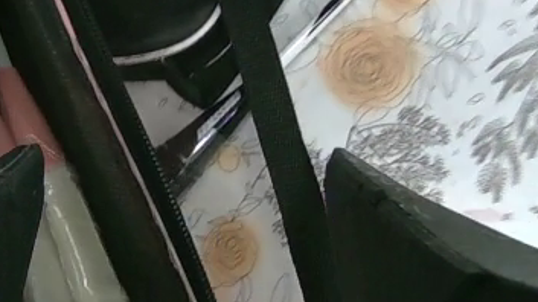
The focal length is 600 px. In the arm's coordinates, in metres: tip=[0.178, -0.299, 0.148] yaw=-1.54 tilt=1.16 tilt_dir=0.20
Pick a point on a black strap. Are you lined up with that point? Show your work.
Black strap: pixel (244, 17)
Spot straight below the gripper: (282, 197)
Offset right in the image ≈ -0.012 m
Offset up in the image ≈ 0.082 m
Image right, in the arm's axes = (cos(yaw), sin(yaw)) = (cos(-1.54), sin(-1.54)) = (0.031, -1.000)
Image up, in the arm's axes = (-sin(yaw), cos(yaw)) = (1.000, 0.031)
Move = offset right × image right + offset up × image up = -0.012 × (0.031, -1.000) + 0.082 × (1.000, 0.031) = (0.082, 0.015) m
Goal = tip + move = (0.178, -0.299) + (0.082, 0.015) = (0.260, -0.284) m
Length of the move = √(0.082² + 0.015²) = 0.083 m
Lined up (within 0.02 m)? 0.083 ≥ 0.02, so no
